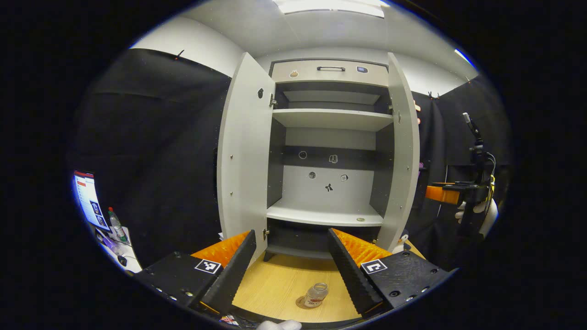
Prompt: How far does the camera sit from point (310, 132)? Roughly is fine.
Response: About 74 cm from the camera.

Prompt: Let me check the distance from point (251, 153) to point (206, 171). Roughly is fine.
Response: Close to 69 cm.

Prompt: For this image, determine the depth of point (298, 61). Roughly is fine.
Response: Its depth is about 47 cm.

